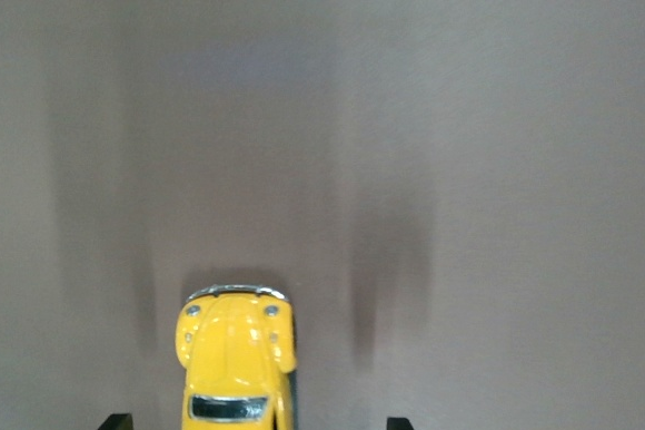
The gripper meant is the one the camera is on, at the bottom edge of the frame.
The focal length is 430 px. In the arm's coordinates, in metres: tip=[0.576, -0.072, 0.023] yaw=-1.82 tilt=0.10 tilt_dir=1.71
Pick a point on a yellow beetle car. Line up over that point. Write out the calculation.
Yellow beetle car: at (236, 329)
Going straight down, the gripper lands at: (263, 426)
Gap right in the picture ≈ -0.008 m
Gap up in the picture ≈ 0.039 m
Picture right, in the arm's axes = (cos(yaw), sin(yaw)) = (cos(-1.82), sin(-1.82)) = (-0.247, -0.969)
Picture up, in the arm's axes = (-sin(yaw), cos(yaw)) = (0.969, -0.247)
Move = gap right × picture right + gap up × picture up = -0.008 × (-0.247, -0.969) + 0.039 × (0.969, -0.247) = (0.040, -0.002) m
New position = tip + move = (0.576, -0.072) + (0.040, -0.002) = (0.616, -0.074) m
Length of the move = √(0.040² + (-0.002)²) = 0.040 m
Lined up before moving (within 0.02 m)? 0.040 ≥ 0.02, so no
